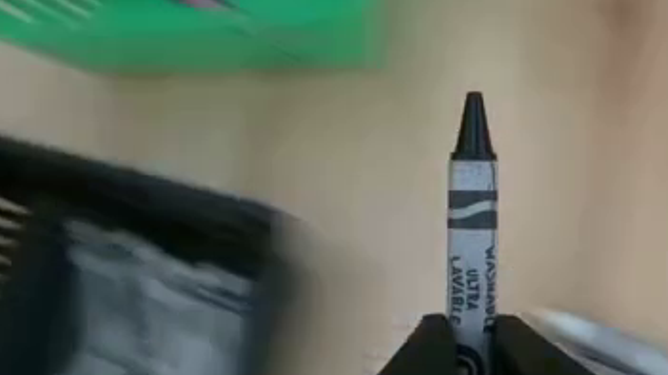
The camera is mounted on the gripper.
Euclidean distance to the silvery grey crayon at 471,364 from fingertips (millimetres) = 14
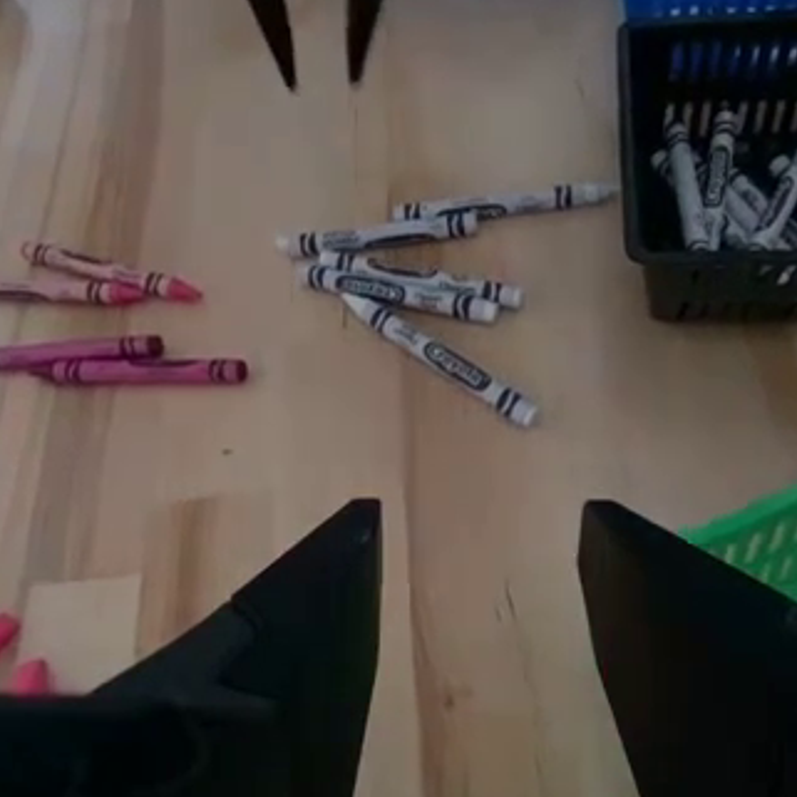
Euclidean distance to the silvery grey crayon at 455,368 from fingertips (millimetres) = 180
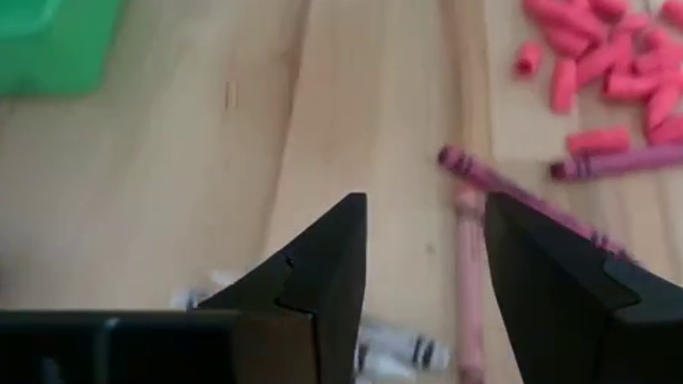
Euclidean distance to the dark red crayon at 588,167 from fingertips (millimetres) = 122
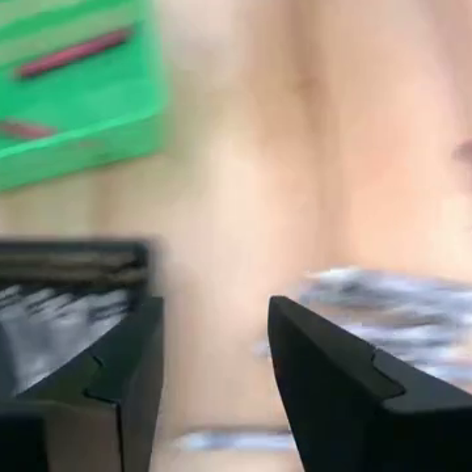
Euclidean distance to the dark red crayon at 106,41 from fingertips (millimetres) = 226
